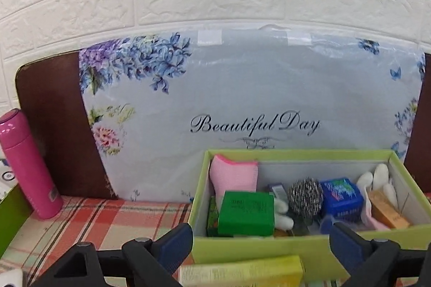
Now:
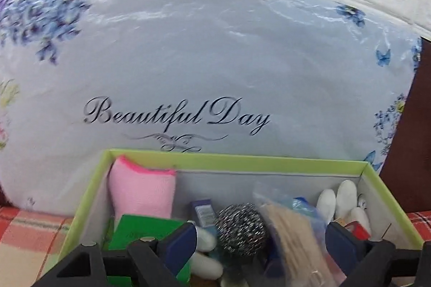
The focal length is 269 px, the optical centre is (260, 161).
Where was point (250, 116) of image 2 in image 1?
[306, 122]
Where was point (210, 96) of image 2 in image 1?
[279, 111]
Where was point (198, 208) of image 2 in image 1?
[273, 188]
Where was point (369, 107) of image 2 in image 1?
[389, 110]
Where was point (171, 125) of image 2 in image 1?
[253, 131]
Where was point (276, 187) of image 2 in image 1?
[327, 171]
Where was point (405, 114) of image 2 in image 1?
[419, 113]
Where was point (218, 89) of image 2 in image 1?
[284, 106]
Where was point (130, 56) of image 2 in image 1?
[224, 87]
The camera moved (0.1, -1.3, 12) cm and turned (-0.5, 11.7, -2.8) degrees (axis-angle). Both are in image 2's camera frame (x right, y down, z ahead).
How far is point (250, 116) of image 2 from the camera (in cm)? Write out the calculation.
Same point in image 1: (306, 122)
Lens distortion: small
With the camera's turn undone = (306, 122) rotated by (0.5, -11.7, 2.8) degrees = (253, 121)
Shift in y = 121 - 116 = 5 px, too small to triangulate
Depth by eye ~ 24.3 cm
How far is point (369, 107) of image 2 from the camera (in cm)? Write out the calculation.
Same point in image 1: (389, 110)
Lens distortion: too large to triangulate
Depth by eye ~ 25.9 cm
